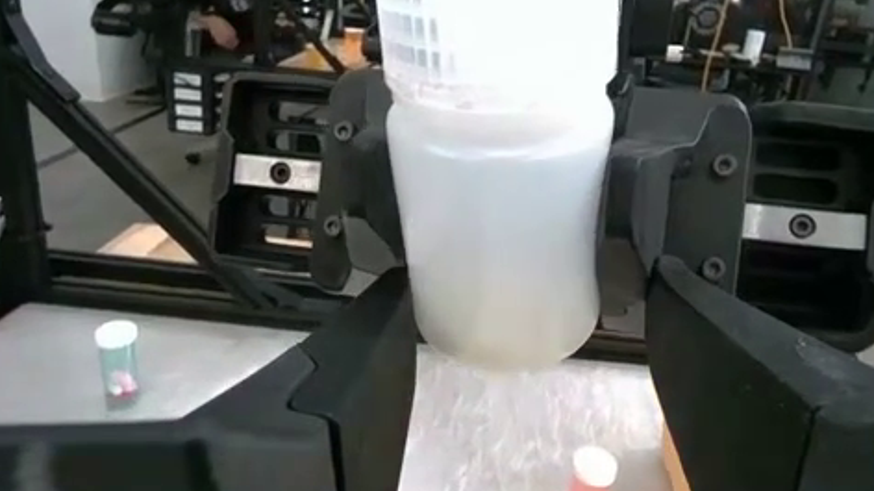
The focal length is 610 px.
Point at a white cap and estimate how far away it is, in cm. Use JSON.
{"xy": [497, 2], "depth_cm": 7.4}
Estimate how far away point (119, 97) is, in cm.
386.5
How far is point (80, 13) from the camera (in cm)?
351.0
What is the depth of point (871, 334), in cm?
14.6
